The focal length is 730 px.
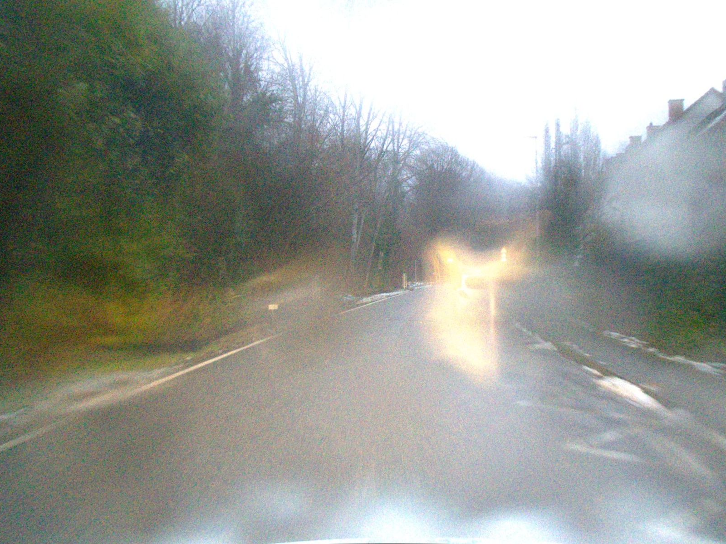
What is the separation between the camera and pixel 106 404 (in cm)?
907

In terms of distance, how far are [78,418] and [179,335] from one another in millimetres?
11846

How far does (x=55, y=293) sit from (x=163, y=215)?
3609 millimetres

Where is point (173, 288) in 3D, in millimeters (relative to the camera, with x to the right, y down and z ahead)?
(-4704, 395, 18342)

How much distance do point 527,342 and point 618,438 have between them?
32.3 ft

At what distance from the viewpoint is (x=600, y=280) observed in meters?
18.1

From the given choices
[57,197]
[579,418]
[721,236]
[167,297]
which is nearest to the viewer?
[579,418]

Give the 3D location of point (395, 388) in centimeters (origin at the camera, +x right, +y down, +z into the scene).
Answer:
(44, 148, 979)

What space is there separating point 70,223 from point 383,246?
48.9 m

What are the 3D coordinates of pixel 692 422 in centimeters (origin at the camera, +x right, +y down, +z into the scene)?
(340, 149, 748)

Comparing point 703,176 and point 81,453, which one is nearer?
point 81,453

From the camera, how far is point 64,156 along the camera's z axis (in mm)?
10465

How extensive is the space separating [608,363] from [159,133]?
841cm

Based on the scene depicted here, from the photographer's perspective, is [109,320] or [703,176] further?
[703,176]

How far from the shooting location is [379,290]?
59892 millimetres

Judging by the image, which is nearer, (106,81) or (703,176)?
(106,81)

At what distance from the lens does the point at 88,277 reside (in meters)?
12.3

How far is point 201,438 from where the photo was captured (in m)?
6.82

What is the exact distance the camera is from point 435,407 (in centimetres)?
824

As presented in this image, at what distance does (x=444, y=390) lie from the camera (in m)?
9.57

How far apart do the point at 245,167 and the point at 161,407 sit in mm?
13699

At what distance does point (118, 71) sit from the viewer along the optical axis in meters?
11.2

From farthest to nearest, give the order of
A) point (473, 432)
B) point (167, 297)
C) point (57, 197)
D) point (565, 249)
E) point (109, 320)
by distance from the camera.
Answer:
point (565, 249), point (167, 297), point (109, 320), point (57, 197), point (473, 432)
